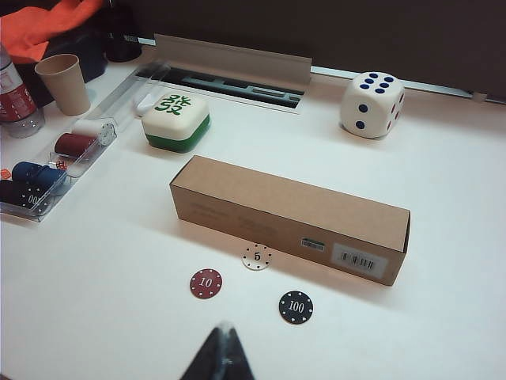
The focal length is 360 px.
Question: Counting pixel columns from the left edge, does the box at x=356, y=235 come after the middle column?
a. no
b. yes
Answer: b. yes

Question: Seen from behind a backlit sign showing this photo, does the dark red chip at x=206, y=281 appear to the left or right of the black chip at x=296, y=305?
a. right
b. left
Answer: a. right

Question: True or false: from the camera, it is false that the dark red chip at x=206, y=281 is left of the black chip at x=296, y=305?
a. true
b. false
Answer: b. false

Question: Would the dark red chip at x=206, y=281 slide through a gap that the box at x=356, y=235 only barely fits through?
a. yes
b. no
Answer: a. yes

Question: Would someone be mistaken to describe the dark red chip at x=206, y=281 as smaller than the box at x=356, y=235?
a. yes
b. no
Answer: b. no

